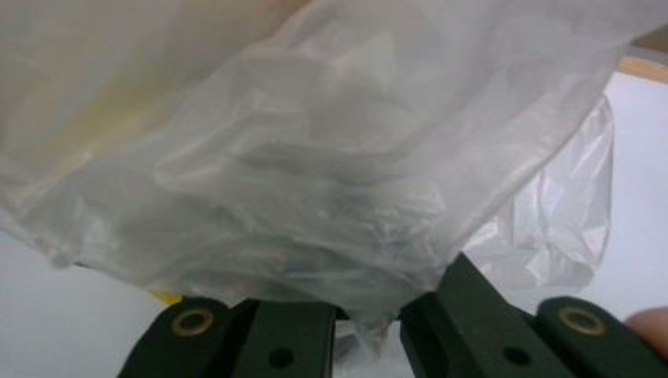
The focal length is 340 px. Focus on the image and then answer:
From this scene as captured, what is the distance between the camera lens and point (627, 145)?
0.23m

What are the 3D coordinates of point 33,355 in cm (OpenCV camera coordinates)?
(-11.3, 6.3, 12.9)

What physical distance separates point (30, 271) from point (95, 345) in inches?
2.08

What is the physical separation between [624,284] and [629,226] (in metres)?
0.04

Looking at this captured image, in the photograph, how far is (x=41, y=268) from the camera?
15.3 centimetres

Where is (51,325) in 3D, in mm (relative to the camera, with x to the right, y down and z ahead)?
(-113, 55, 136)

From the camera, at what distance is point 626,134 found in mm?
243

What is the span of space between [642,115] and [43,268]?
0.39 m

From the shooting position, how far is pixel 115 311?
141mm

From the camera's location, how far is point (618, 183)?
21.0 cm

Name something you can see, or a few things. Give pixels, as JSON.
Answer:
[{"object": "film", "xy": [315, 158]}]

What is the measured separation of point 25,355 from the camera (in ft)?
0.42

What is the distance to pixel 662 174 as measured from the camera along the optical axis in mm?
218

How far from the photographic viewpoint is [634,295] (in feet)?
0.53
